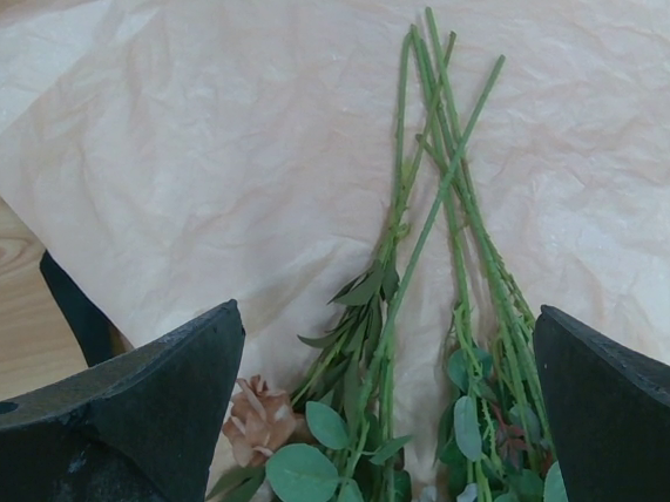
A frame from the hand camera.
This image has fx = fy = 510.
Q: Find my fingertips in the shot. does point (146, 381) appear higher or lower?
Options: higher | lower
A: lower
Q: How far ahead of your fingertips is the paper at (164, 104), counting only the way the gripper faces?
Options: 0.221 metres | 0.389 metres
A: 0.221 metres
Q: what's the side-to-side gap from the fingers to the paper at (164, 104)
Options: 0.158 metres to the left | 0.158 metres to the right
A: 0.158 metres to the left
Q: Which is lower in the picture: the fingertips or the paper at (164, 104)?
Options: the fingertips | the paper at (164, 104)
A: the fingertips
